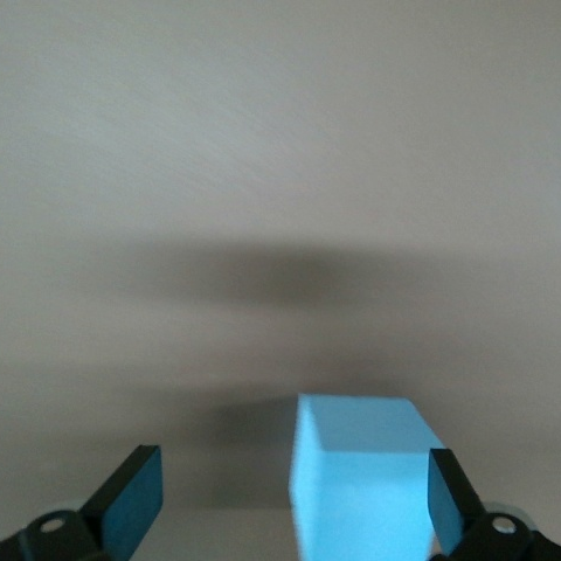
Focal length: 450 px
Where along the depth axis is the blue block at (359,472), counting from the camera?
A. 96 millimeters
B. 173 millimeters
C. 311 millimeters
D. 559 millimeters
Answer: B.
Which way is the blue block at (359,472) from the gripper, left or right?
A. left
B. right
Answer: B.
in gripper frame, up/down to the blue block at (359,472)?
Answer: 10 millimeters down.
